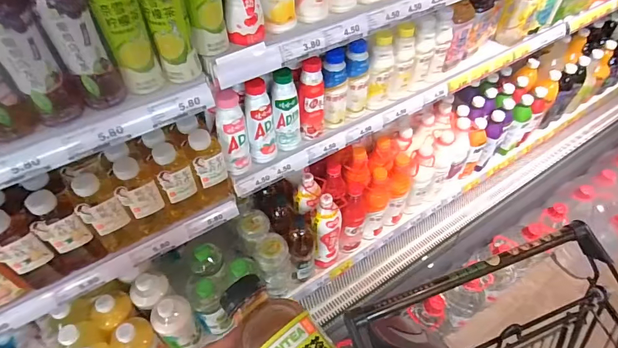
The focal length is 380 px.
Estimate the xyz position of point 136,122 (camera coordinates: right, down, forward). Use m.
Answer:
(-0.260, -0.078, 0.576)

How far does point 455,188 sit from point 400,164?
337mm

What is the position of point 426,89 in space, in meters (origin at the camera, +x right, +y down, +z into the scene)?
(0.316, -0.226, 1.024)

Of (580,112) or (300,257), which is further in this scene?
(580,112)

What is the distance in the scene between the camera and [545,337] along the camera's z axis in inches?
26.08

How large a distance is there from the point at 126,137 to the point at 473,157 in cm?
111.0

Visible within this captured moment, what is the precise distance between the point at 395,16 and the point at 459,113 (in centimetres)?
61.8

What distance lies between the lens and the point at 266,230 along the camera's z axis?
1006 mm

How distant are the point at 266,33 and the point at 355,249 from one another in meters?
0.757

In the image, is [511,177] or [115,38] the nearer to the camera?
[115,38]

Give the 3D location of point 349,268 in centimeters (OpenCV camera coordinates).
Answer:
(12.8, 29.7, 120.2)

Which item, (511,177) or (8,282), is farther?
(511,177)

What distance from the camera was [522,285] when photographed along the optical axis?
1522mm

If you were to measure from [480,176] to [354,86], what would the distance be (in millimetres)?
731

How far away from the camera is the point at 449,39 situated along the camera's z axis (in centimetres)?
95.8

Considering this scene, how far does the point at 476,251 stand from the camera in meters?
1.368

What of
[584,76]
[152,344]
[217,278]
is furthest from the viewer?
[584,76]

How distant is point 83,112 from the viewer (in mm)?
552

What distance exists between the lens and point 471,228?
4.049ft

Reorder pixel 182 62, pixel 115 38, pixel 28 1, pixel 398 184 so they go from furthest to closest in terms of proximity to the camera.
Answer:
1. pixel 398 184
2. pixel 182 62
3. pixel 115 38
4. pixel 28 1

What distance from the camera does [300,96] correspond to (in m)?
0.810

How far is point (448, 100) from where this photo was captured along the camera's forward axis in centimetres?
127.8

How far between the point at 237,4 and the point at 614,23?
1649mm
